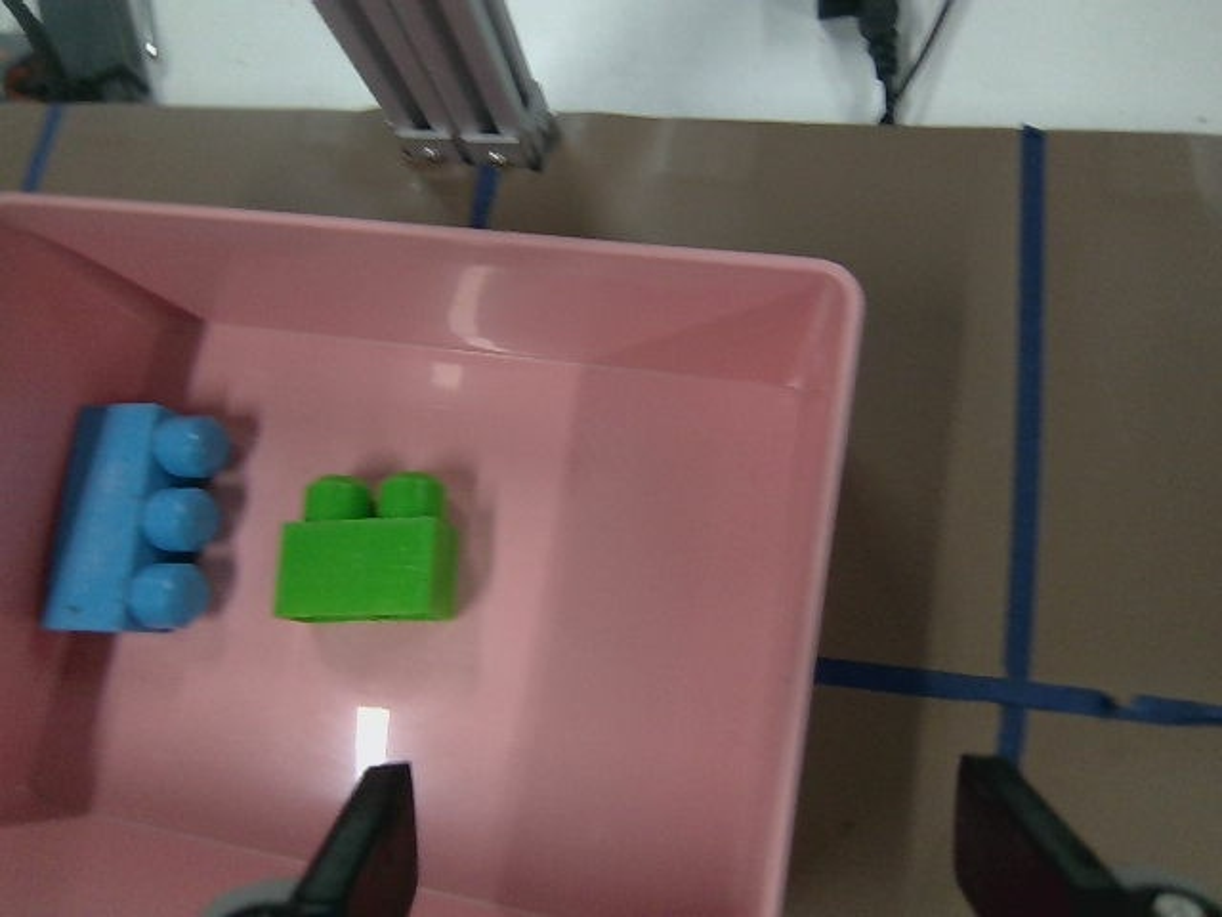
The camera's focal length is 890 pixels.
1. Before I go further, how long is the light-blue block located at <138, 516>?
Approximately 93 millimeters.
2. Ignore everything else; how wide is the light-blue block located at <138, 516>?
About 62 millimeters, judging by the image.
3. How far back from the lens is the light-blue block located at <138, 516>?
The light-blue block located at <138, 516> sits about 365 millimeters away.
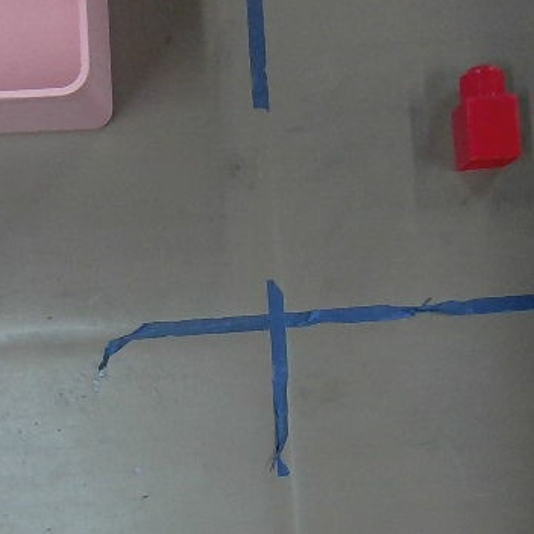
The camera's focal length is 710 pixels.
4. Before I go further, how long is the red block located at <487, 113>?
Approximately 60 millimeters.
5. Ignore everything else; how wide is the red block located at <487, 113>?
About 37 millimeters, judging by the image.
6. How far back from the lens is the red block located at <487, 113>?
The red block located at <487, 113> sits about 417 millimeters away.
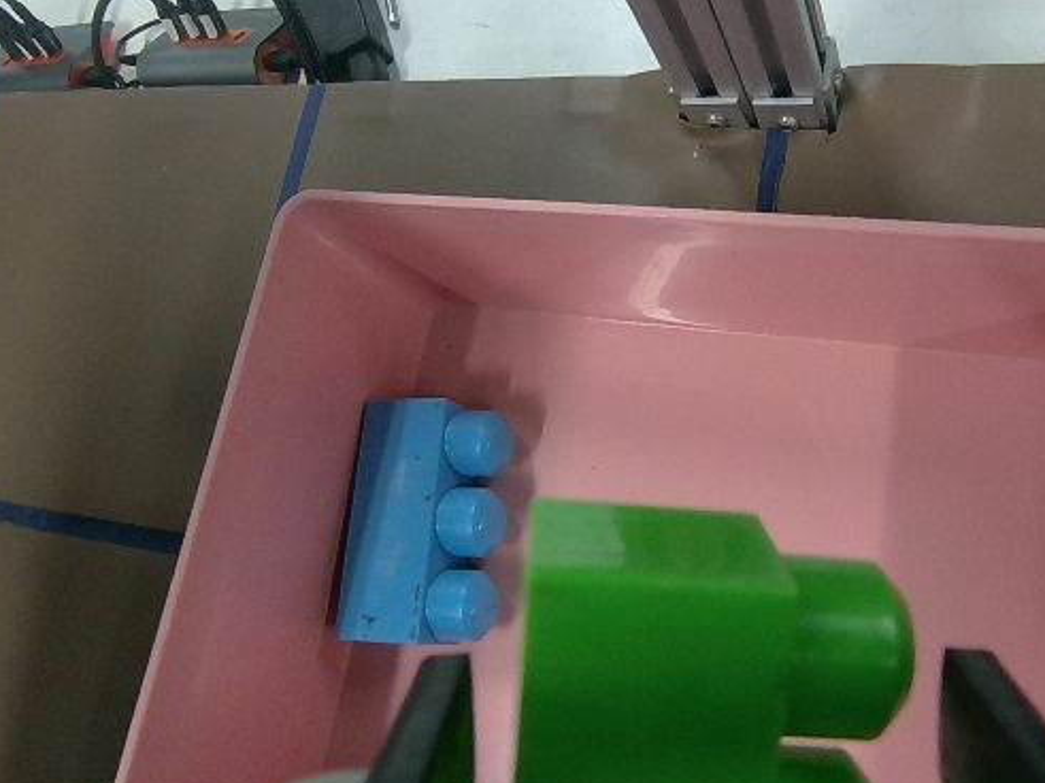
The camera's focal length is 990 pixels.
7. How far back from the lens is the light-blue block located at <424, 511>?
The light-blue block located at <424, 511> sits about 386 millimeters away.
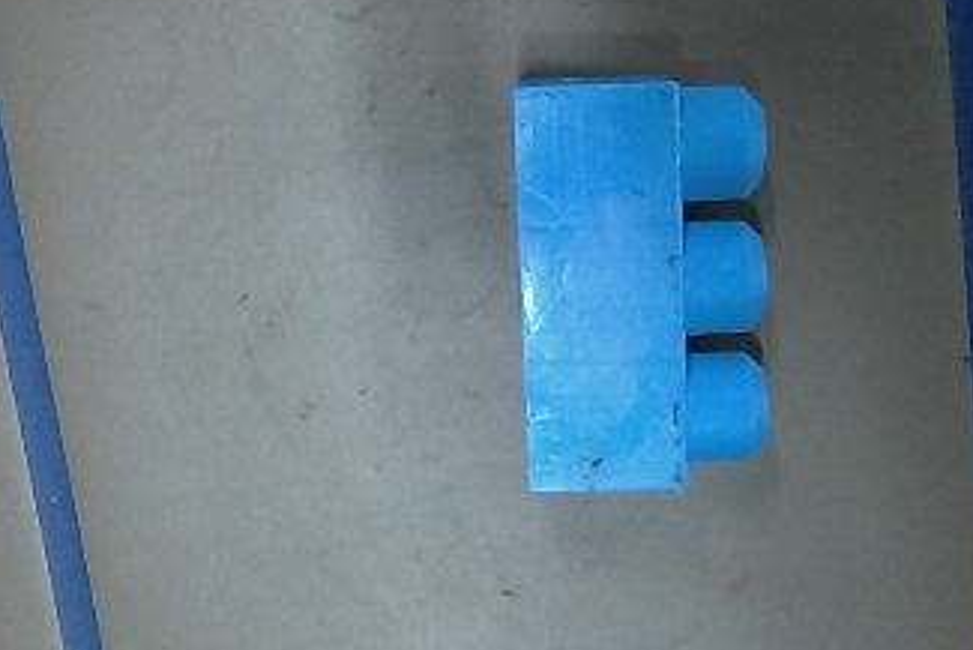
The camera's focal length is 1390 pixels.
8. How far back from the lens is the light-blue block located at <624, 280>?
The light-blue block located at <624, 280> sits about 315 millimeters away.
